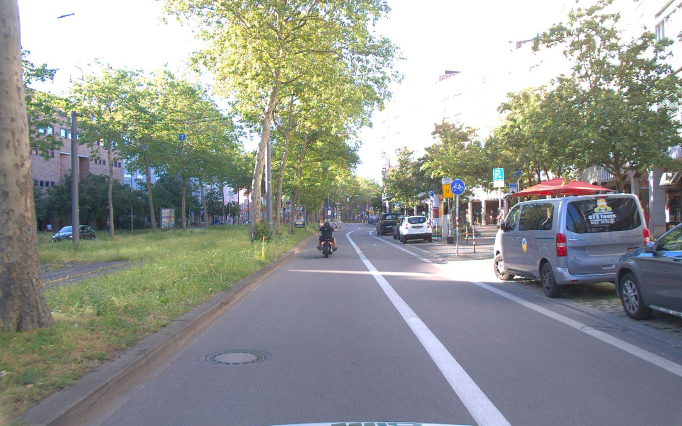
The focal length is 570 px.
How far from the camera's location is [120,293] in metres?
9.31

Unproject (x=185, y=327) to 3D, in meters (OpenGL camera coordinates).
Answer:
(-2.10, -1.46, -7.46)

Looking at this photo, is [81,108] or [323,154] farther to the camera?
[323,154]

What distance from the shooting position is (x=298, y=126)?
4104 cm

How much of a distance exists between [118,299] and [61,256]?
54.9ft

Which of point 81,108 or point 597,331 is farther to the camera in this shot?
point 81,108

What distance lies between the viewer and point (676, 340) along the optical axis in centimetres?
723

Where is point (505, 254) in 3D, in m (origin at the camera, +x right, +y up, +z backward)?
(3.90, -1.05, -14.06)

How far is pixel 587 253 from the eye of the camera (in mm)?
10633

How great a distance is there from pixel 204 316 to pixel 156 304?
0.96 meters

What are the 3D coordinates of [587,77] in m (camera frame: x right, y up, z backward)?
(10.47, 5.48, -24.94)

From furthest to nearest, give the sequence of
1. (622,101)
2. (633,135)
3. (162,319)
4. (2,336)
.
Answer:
(622,101) → (633,135) → (162,319) → (2,336)

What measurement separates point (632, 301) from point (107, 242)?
33111 millimetres

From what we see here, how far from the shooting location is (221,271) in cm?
1352

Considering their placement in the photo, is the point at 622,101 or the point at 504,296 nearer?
the point at 504,296

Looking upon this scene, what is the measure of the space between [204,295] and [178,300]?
87cm

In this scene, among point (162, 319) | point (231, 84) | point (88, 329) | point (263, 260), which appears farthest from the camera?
point (231, 84)

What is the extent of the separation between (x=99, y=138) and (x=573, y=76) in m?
34.3

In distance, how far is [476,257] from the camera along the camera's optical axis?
71.5 ft

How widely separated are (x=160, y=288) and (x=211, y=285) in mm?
1338

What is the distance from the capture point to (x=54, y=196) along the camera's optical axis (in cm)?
7137

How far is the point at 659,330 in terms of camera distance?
7879 mm

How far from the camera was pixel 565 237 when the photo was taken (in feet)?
34.6
